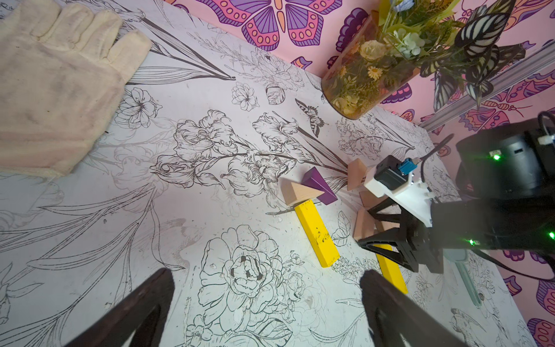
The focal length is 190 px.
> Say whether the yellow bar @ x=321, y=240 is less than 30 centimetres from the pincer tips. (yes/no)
yes
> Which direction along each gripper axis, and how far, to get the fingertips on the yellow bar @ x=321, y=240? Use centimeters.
7.7 right / 12.8 down / 15.0 forward
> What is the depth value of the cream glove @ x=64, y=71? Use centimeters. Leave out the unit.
22.8
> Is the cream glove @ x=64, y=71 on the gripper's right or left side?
left
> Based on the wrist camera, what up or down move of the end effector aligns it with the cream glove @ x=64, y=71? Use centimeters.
8.2 up
